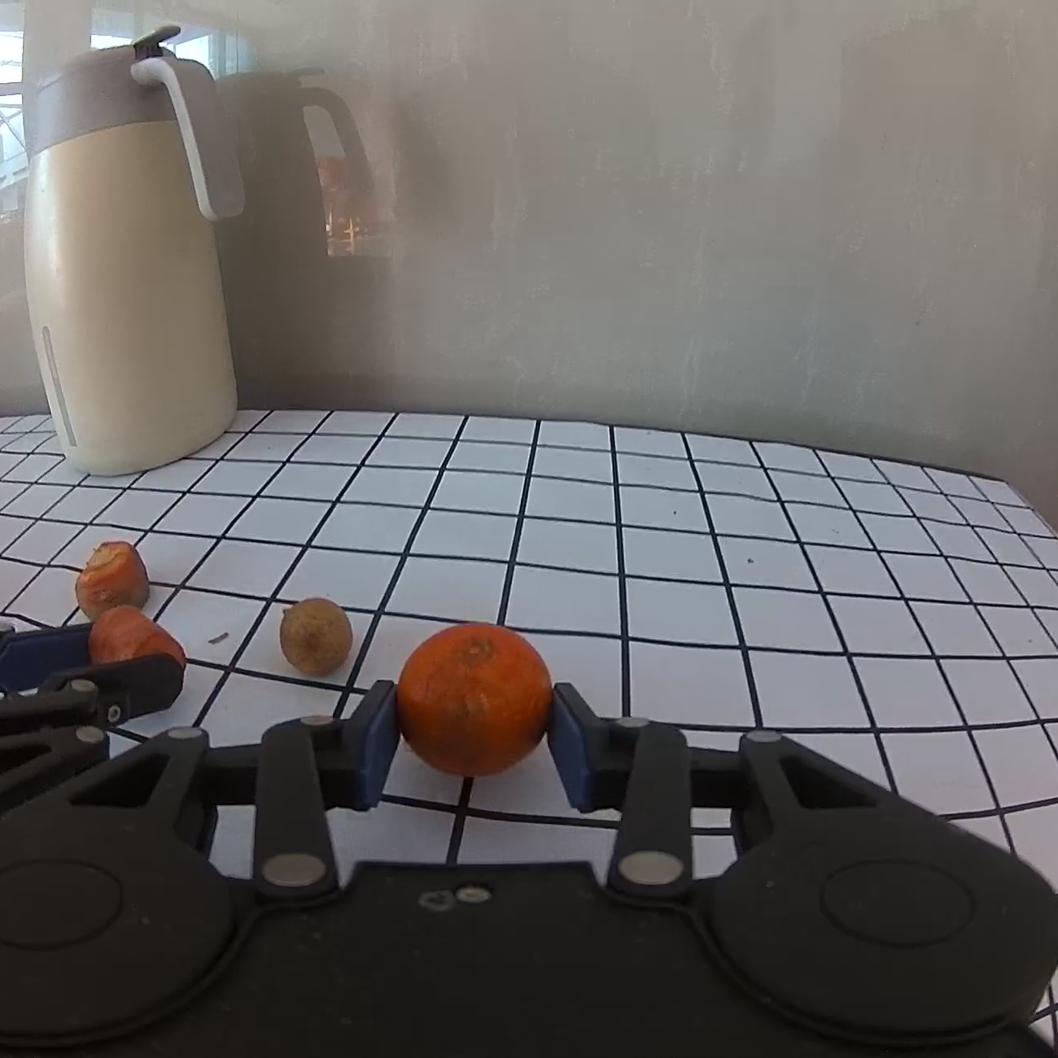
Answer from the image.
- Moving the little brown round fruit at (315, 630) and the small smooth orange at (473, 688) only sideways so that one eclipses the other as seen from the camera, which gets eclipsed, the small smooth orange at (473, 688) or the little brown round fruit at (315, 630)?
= the little brown round fruit
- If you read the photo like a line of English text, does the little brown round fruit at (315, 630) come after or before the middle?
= before
